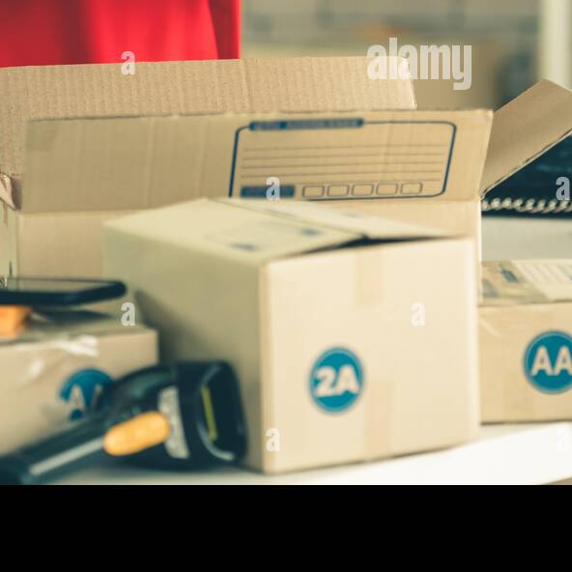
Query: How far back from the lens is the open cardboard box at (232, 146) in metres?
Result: 1.48 meters
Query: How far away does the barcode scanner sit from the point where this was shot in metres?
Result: 1.33 meters
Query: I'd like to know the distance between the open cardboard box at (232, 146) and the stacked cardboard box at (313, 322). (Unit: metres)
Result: 0.20 meters
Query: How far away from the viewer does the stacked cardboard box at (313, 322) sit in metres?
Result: 1.32 meters
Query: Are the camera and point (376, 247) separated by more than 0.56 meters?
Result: yes
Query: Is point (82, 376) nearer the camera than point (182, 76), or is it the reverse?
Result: point (82, 376)
